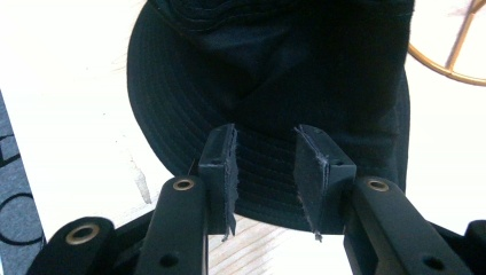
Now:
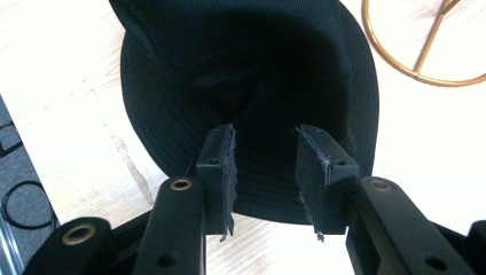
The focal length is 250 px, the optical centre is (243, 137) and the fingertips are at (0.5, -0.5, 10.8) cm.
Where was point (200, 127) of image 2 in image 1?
[209, 113]
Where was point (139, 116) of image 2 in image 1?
[142, 102]
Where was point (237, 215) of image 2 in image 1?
[239, 216]
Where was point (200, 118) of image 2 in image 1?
[209, 103]
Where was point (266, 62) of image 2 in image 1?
[295, 21]
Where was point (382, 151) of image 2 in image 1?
[413, 151]
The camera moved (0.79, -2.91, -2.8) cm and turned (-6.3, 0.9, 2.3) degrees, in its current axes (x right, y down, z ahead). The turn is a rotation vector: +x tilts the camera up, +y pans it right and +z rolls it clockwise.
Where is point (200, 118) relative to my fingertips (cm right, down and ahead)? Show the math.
In image 1: (209, 103)
Lens distortion: small
With the camera's turn undone = (209, 103) rotated by (6.3, -0.9, -2.3) degrees = (202, 76)
Parallax in y = 76 - 118 = -42 px
Pixels from centre = 76 - 137 = -61 px
Depth = (focal length * move down - pixels from centre * move ahead) / parallax = (250 * (-2.91) - (-61) * (-2.8)) / (-42) = (-727.5 - 170.8) / (-42) = -898.3 / (-42) = 21.4 cm
Right of the camera = (x - centre x) * depth / focal length = (200 - 243) * 21.4 / 250 = -3.7 cm
Down from the camera = (y - centre y) * depth / focal length = (118 - 137) * 21.4 / 250 = -1.6 cm
Offset = (right, down, depth) - fingertips = (-3.7, -1.6, 21.4) - (0.5, -0.5, 10.8) = (-4.2, -1.1, 10.6) cm
Between the fingers? no
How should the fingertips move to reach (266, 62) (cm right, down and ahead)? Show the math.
In image 1: (295, 21)
Lens distortion: small
With the camera's turn undone = (295, 21) rotated by (6.3, -0.9, -2.3) degrees = (288, -16)
Parallax in y = -16 - 62 = -78 px
Pixels from centre = -16 - 137 = -153 px
Depth = (focal length * move down - pixels from centre * move ahead) / parallax = (250 * (-2.91) - (-153) * (-2.8)) / (-78) = (-727.5 - 428.4) / (-78) = -1155.9 / (-78) = 14.8 cm
Right of the camera = (x - centre x) * depth / focal length = (266 - 243) * 14.8 / 250 = 1.4 cm
Down from the camera = (y - centre y) * depth / focal length = (62 - 137) * 14.8 / 250 = -4.4 cm
Offset = (right, down, depth) - fingertips = (1.4, -4.4, 14.8) - (0.5, -0.5, 10.8) = (0.9, -3.9, 4.0) cm
Between the fingers? no
